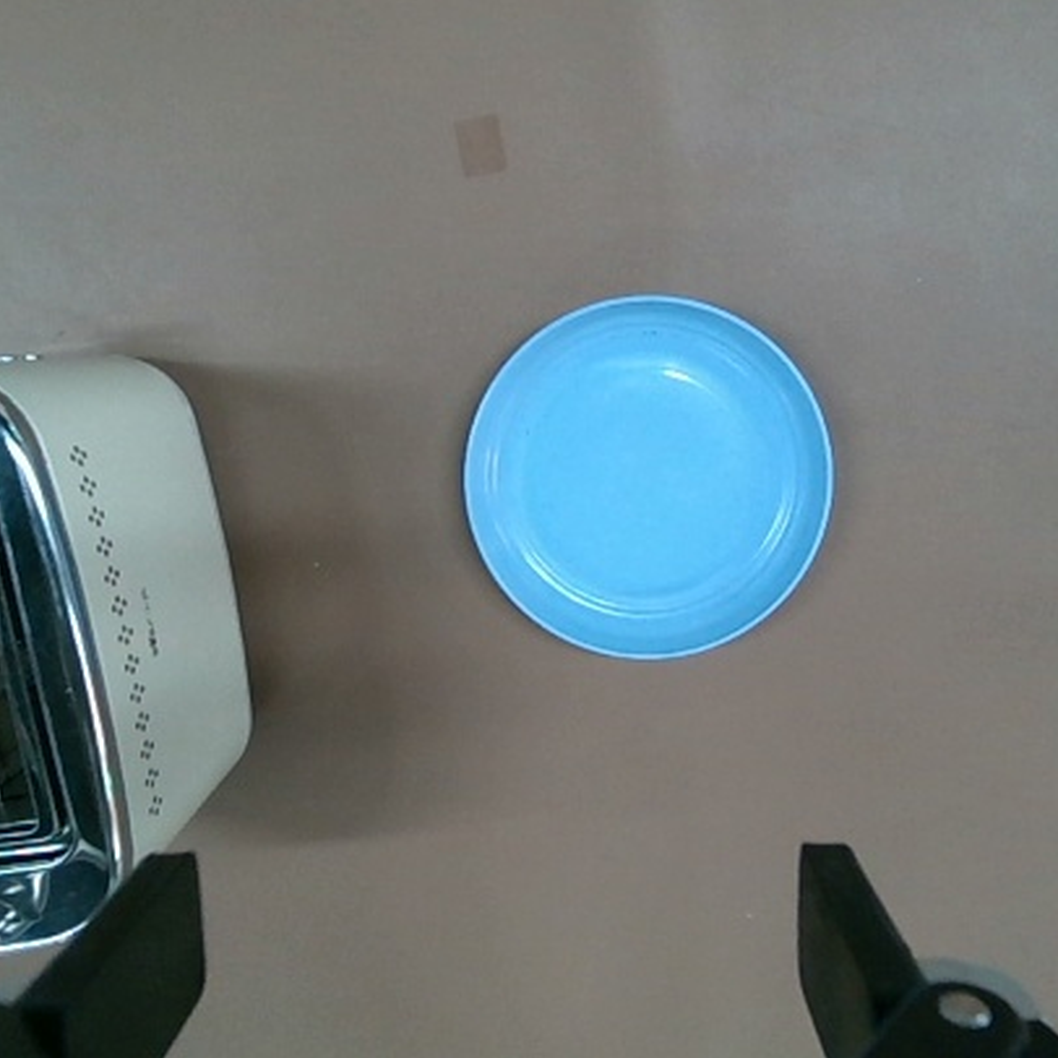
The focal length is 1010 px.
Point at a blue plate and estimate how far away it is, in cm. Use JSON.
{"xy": [647, 465], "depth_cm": 55.8}
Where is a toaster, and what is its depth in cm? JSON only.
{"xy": [16, 504], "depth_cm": 39.1}
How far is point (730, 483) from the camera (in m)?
0.559
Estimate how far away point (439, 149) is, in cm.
54.2
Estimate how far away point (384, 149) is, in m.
0.543
